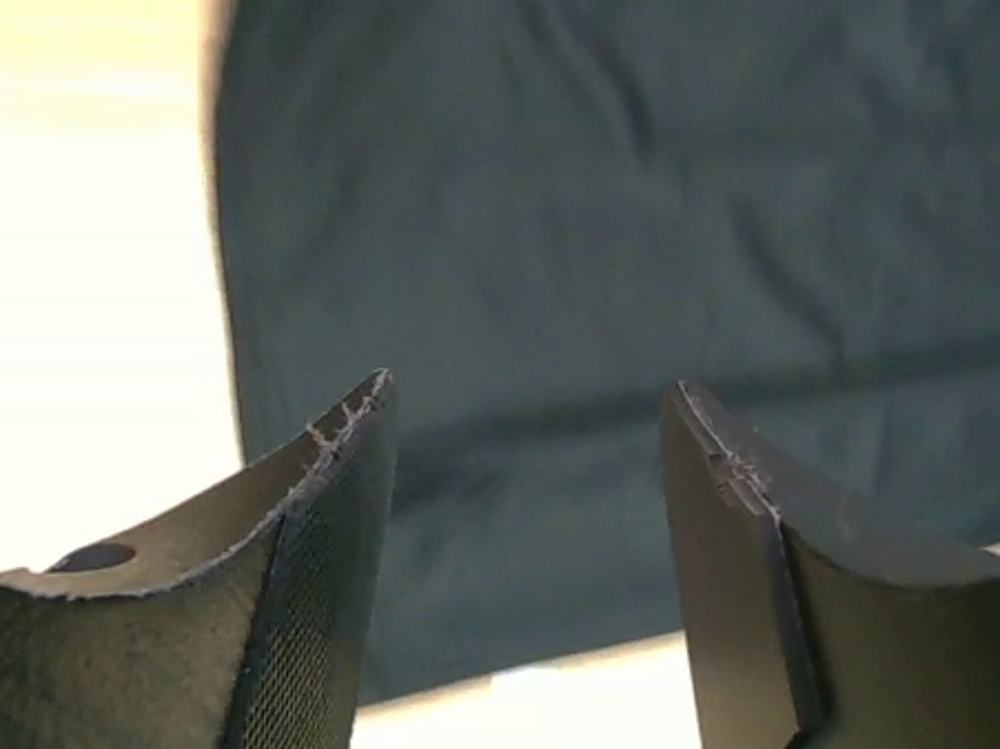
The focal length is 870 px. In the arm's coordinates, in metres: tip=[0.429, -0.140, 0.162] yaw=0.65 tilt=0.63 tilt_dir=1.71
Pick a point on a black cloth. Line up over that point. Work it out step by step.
Black cloth: at (584, 131)
Going straight down, the gripper lands at: (384, 201)
Gap right in the picture ≈ 0.069 m
Gap up in the picture ≈ 0.019 m
Picture right, in the arm's axes = (cos(yaw), sin(yaw)) = (cos(0.65), sin(0.65)) = (0.796, 0.605)
Picture up, in the arm's axes = (-sin(yaw), cos(yaw)) = (-0.605, 0.796)
Move = gap right × picture right + gap up × picture up = 0.069 × (0.796, 0.605) + 0.019 × (-0.605, 0.796) = (0.043, 0.057) m
New position = tip + move = (0.429, -0.140) + (0.043, 0.057) = (0.472, -0.083) m
Distance to move = √(0.043² + 0.057²) = 0.071 m
Lined up already (within 0.02 m)? 0.071 ≥ 0.02, so no
